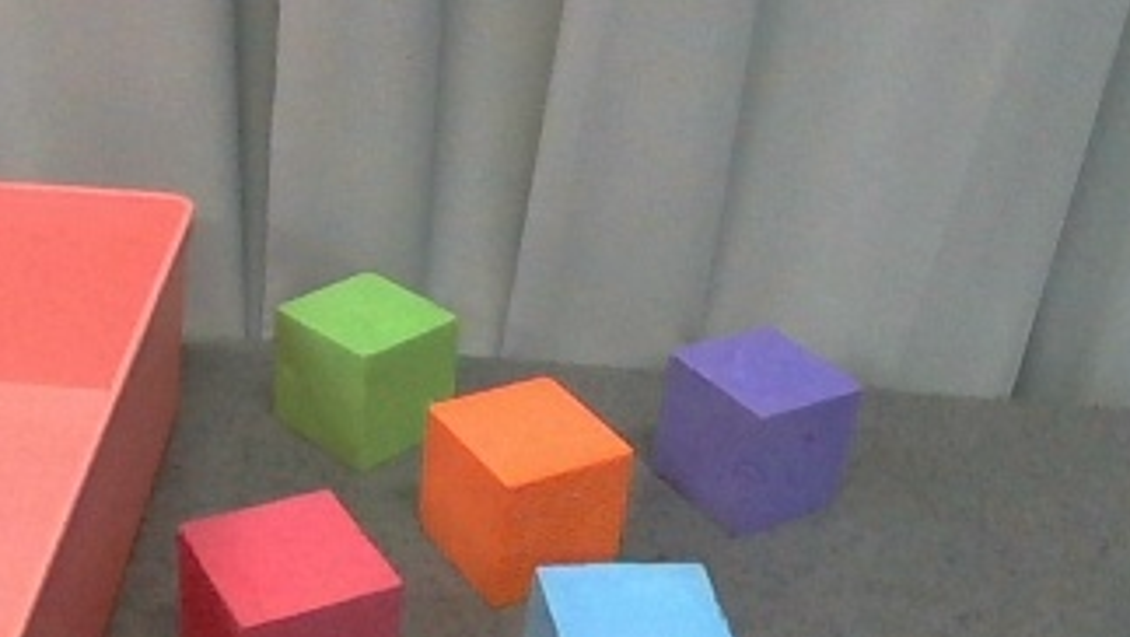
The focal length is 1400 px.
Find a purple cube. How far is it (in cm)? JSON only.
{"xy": [753, 421], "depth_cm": 57.1}
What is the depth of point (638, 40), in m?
0.622
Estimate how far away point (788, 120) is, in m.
0.656
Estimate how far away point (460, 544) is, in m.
0.564
